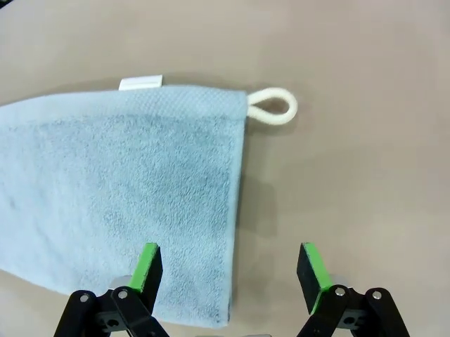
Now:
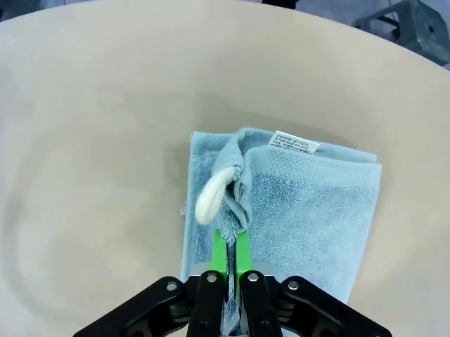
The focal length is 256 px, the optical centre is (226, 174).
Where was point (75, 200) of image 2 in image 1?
out of view
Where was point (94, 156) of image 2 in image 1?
out of view
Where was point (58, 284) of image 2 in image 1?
out of view
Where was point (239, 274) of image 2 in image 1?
on the gripper
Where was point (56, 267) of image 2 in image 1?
out of view
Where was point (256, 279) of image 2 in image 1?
on the gripper
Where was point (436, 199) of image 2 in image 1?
[314, 149]
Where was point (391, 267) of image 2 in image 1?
[228, 259]
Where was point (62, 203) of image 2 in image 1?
out of view
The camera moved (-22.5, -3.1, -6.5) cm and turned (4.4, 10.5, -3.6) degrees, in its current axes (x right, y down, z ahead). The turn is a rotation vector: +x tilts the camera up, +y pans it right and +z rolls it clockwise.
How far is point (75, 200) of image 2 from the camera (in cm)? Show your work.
In image 1: out of view, so can't triangulate
Depth by eye ≈ 20.4 cm
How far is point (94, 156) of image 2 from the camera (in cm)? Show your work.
In image 1: out of view, so can't triangulate
Depth by eye ≈ 20.0 cm
